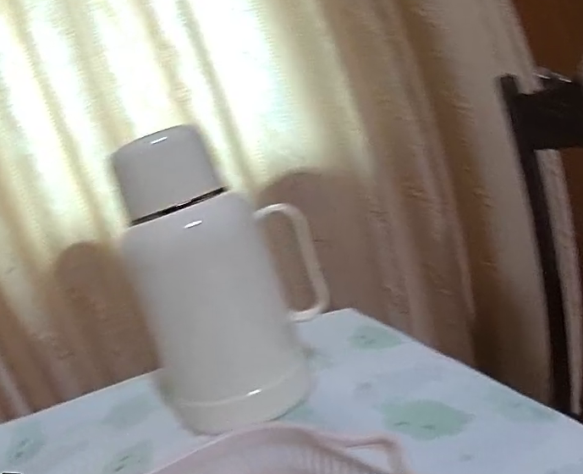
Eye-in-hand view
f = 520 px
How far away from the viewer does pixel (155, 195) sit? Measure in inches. 15.2 in
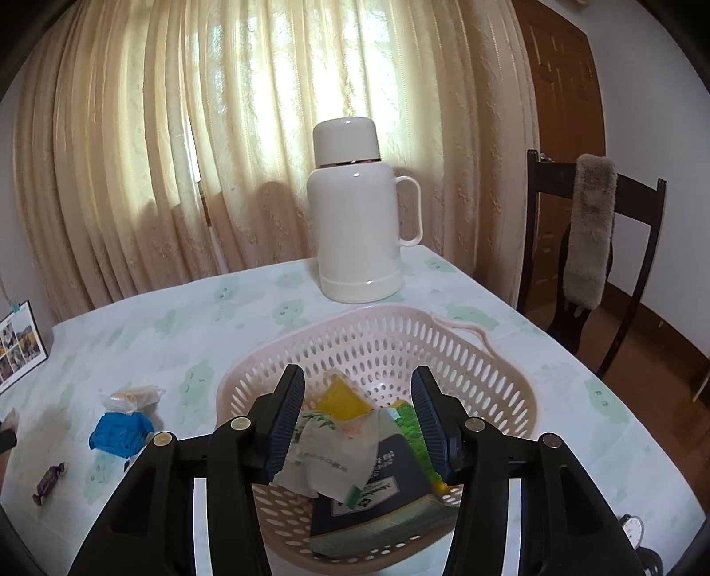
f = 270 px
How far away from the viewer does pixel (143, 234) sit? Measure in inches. 29.5 in
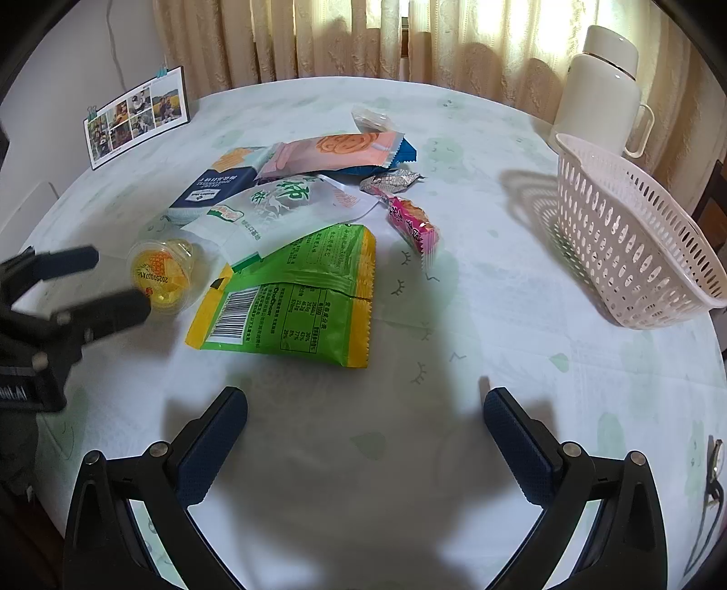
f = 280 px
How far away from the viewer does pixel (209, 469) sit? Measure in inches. 2.8 in
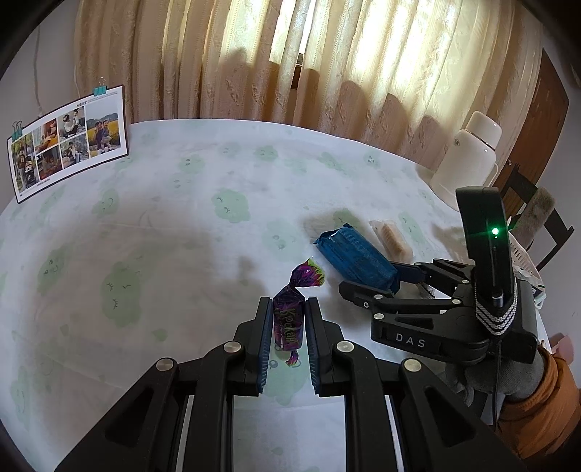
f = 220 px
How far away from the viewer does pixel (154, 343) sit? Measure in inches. 5.5 in
